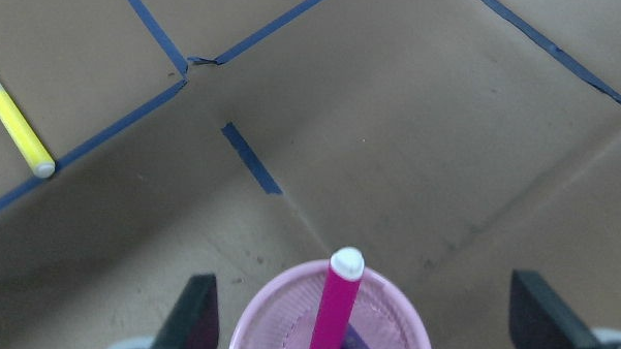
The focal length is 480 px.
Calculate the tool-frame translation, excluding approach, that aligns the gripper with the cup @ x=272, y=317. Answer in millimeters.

Move 38mm to the left and 48mm down.

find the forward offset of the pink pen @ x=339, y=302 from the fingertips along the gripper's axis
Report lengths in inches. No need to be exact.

Still 2in.

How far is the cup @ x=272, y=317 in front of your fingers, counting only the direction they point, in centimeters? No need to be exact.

Something like 7cm.

